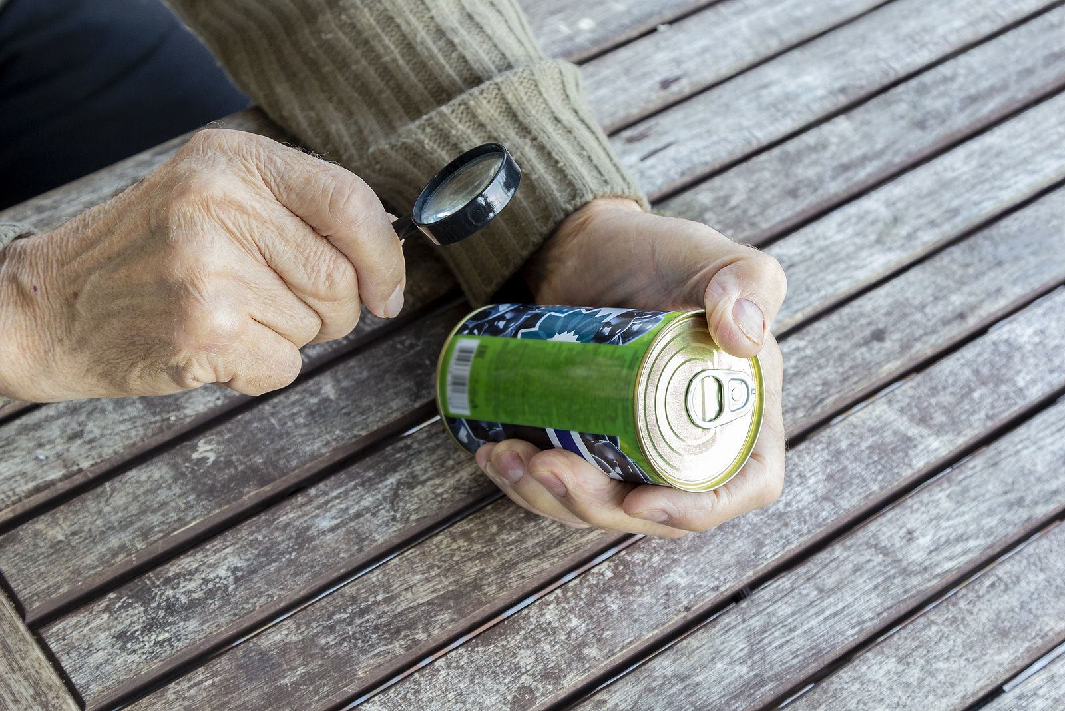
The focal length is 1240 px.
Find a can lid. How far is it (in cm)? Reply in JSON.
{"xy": [697, 405], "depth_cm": 47.5}
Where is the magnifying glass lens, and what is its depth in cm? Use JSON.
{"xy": [461, 186], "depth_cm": 49.0}
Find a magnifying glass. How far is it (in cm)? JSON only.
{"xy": [463, 195], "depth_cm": 48.1}
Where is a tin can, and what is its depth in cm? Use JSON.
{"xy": [603, 390], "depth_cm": 46.5}
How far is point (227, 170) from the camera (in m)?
0.47
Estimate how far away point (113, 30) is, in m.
0.68
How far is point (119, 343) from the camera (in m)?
0.50
